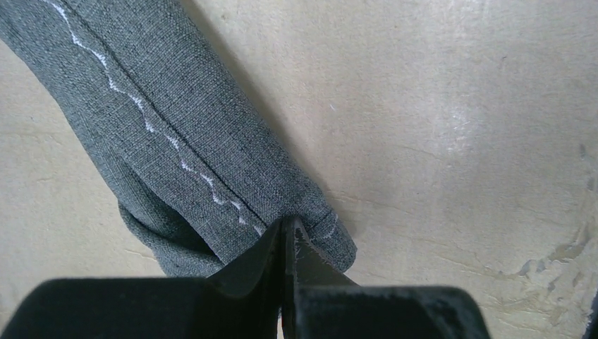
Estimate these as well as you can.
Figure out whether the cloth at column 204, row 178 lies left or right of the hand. Left.
